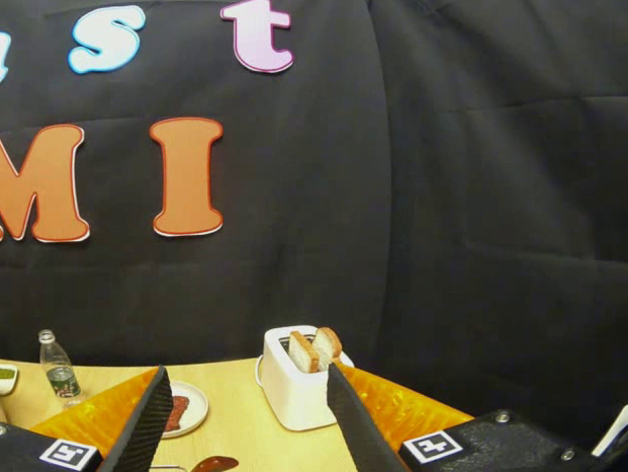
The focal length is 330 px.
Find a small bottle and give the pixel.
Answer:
(57, 367)

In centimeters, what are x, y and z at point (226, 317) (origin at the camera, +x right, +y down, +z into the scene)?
(-21.7, 23.8, 78.2)

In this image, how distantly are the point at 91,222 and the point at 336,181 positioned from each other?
2.010ft

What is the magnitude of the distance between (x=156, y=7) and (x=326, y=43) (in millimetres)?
478

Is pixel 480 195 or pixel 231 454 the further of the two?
pixel 480 195

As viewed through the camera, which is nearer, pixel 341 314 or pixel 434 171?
pixel 434 171

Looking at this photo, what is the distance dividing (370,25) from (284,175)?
0.656m

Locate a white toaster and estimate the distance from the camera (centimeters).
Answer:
(297,382), 44.2 centimeters

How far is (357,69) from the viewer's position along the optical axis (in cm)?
82.3

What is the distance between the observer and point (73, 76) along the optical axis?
50.3cm

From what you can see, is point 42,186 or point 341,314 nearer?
point 42,186

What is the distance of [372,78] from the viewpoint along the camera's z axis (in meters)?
0.847

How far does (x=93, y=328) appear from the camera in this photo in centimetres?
64.1

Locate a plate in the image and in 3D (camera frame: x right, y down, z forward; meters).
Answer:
(184,410), at (-0.225, 0.387, 0.504)

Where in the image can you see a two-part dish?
(2,377)

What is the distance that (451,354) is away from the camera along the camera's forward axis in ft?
2.358

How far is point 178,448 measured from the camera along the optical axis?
1.304ft

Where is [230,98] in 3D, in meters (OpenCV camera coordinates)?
(-0.186, -0.371, 0.691)

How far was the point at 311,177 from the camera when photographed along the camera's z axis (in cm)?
80.4

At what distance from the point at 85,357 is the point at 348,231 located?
2.646ft

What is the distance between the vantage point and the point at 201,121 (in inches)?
26.38
